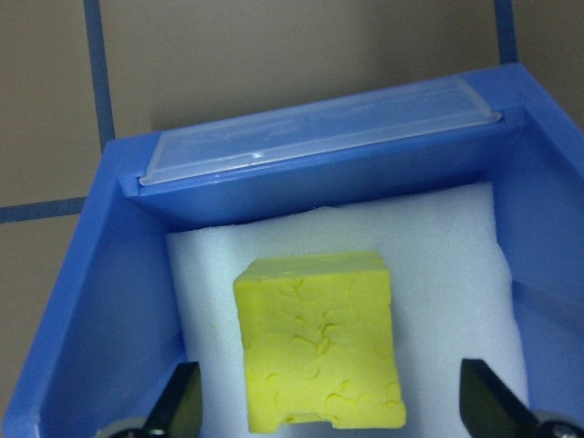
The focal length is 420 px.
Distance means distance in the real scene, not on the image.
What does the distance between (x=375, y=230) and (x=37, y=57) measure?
0.747 feet

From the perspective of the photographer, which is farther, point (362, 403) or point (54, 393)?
point (362, 403)

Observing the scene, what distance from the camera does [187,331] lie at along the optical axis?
22.2 centimetres

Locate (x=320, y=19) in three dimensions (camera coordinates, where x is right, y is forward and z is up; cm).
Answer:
(1.4, 24.2, 11.5)

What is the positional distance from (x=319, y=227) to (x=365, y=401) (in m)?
0.088

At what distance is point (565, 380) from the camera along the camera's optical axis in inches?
6.87

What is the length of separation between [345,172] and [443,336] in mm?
98

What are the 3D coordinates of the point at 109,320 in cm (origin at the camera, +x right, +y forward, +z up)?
(-7.2, 16.4, -3.9)

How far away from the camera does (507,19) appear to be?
23.4 centimetres

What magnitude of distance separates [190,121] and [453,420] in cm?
21.8

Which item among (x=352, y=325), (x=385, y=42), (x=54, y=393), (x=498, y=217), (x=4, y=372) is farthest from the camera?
(x=4, y=372)

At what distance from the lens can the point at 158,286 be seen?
8.15 inches

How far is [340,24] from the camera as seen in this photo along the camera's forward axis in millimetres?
242

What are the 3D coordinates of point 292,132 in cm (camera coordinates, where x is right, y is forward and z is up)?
(-0.2, 19.2, 3.9)

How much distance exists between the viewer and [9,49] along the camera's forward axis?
25.8 cm

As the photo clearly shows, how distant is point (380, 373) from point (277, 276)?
0.052 m

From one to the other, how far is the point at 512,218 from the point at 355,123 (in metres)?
0.085

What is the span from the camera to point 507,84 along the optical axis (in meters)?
0.187

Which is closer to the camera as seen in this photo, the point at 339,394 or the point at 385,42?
the point at 339,394

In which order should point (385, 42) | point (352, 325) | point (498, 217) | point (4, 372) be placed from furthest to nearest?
point (4, 372)
point (385, 42)
point (498, 217)
point (352, 325)

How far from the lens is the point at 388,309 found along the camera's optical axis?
0.155 m

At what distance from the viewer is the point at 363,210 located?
21.5cm

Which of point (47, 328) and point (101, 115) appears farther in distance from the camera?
point (101, 115)
